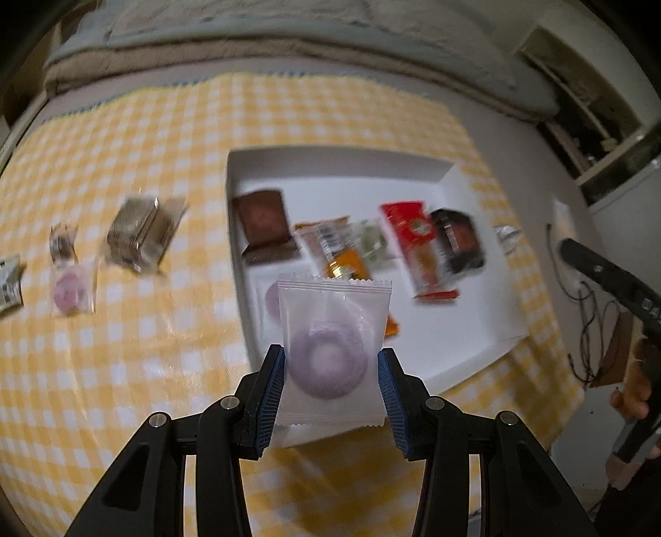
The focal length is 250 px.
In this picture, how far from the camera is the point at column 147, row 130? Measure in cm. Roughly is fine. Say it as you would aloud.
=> twenty-five centimetres
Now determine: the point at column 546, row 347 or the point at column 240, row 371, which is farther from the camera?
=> the point at column 546, row 347
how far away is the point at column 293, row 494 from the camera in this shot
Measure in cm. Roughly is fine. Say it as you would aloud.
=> seventeen centimetres
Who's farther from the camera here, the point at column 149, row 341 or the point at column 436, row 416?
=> the point at column 149, row 341
